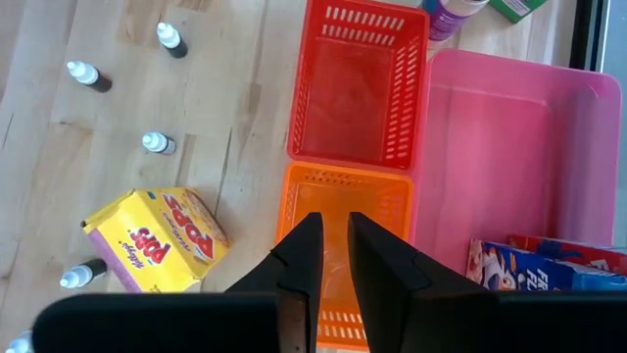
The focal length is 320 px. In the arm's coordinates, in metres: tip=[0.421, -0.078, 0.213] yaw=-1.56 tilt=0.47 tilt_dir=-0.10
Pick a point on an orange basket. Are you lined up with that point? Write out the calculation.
Orange basket: pixel (329, 190)
Where the gripper would land: (311, 216)
Gap right in the image: about 0.018 m
Gap up in the image: about 0.027 m
Image right, in the arm's axes = (cos(yaw), sin(yaw)) = (cos(-1.56), sin(-1.56)) = (0.011, -1.000)
Image up, in the arm's axes = (-sin(yaw), cos(yaw)) = (1.000, 0.011)
Move = gap right * image right + gap up * image up = 0.018 * (0.011, -1.000) + 0.027 * (1.000, 0.011) = (0.027, -0.018) m
New position = tip + move = (0.421, -0.078) + (0.027, -0.018) = (0.448, -0.096) m
Length of the move = sqrt(0.027^2 + (-0.018)^2) = 0.032 m
Lined up (within 0.02 m)? 0.032 >= 0.02, so no
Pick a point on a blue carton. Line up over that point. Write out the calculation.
Blue carton: pixel (506, 269)
Where the gripper would land: (311, 216)
Gap right in the image: about 0.170 m
Gap up in the image: about -0.045 m
Image right, in the arm's axes = (cos(yaw), sin(yaw)) = (cos(-1.56), sin(-1.56)) = (0.011, -1.000)
Image up, in the arm's axes = (-sin(yaw), cos(yaw)) = (1.000, 0.011)
Move = gap right * image right + gap up * image up = 0.170 * (0.011, -1.000) + (-0.045) * (1.000, 0.011) = (-0.043, -0.170) m
New position = tip + move = (0.421, -0.078) + (-0.043, -0.170) = (0.378, -0.248) m
Length of the move = sqrt((-0.043)^2 + (-0.170)^2) = 0.175 m
Lined up to begin with (within 0.02 m)? 0.175 >= 0.02, so no
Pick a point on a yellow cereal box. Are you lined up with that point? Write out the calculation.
Yellow cereal box: pixel (155, 234)
Where the gripper would land: (311, 216)
Gap right in the image: about -0.103 m
Gap up in the image: about -0.009 m
Image right, in the arm's axes = (cos(yaw), sin(yaw)) = (cos(-1.56), sin(-1.56)) = (0.011, -1.000)
Image up, in the arm's axes = (-sin(yaw), cos(yaw)) = (1.000, 0.011)
Move = gap right * image right + gap up * image up = -0.103 * (0.011, -1.000) + (-0.009) * (1.000, 0.011) = (-0.010, 0.103) m
New position = tip + move = (0.421, -0.078) + (-0.010, 0.103) = (0.411, 0.025) m
Length of the move = sqrt((-0.010)^2 + 0.103^2) = 0.103 m
Lined up (within 0.02 m)? 0.103 >= 0.02, so no
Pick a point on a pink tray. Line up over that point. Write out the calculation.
Pink tray: pixel (514, 171)
Where the gripper would land: (311, 216)
Gap right in the image: about 0.224 m
Gap up in the image: about 0.050 m
Image right, in the arm's axes = (cos(yaw), sin(yaw)) = (cos(-1.56), sin(-1.56)) = (0.011, -1.000)
Image up, in the arm's axes = (-sin(yaw), cos(yaw)) = (1.000, 0.011)
Move = gap right * image right + gap up * image up = 0.224 * (0.011, -1.000) + 0.050 * (1.000, 0.011) = (0.052, -0.223) m
New position = tip + move = (0.421, -0.078) + (0.052, -0.223) = (0.473, -0.301) m
Length of the move = sqrt(0.052^2 + (-0.223)^2) = 0.229 m
Lined up to begin with (within 0.02 m)? 0.229 >= 0.02, so no
